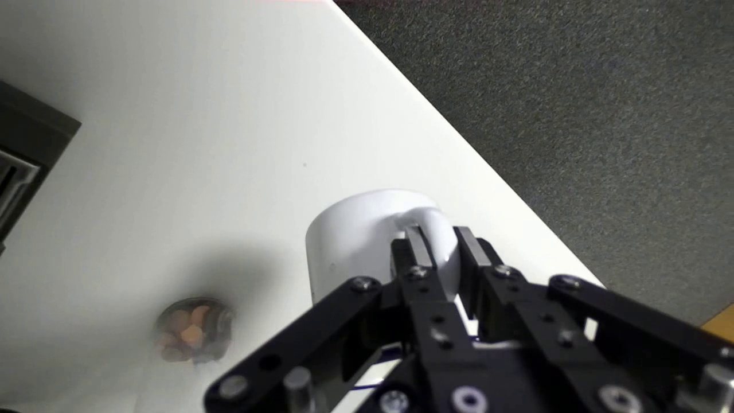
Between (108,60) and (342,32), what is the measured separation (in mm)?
159

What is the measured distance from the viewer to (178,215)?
1.087 ft

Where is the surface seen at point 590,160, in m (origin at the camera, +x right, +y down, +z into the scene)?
(1.064, -0.212, 1.823)

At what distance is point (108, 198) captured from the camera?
1.003 ft

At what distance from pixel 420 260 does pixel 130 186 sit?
0.864ft

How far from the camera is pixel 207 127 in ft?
0.983

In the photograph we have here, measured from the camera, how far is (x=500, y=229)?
46.4cm

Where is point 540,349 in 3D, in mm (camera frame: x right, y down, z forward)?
(40, 32, 87)

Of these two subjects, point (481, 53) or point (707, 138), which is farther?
point (707, 138)

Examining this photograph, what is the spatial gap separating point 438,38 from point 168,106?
3.865 feet

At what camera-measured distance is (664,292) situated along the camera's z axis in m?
2.814

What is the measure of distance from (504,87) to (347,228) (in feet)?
4.789

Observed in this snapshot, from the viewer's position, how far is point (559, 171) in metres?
1.803

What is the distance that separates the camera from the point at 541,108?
156.7 cm

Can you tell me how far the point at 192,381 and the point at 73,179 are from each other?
0.178 m

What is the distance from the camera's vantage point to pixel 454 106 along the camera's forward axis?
4.730 ft

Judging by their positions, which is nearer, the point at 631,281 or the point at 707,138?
the point at 707,138

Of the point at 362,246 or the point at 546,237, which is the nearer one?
the point at 362,246

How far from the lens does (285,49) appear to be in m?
0.287

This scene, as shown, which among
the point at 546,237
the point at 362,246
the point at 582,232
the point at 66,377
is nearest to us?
the point at 362,246

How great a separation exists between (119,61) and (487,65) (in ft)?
4.410

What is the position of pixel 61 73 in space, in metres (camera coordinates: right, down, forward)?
(-0.194, -0.086, 0.254)

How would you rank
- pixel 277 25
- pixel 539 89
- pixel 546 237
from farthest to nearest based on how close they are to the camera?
pixel 539 89
pixel 546 237
pixel 277 25
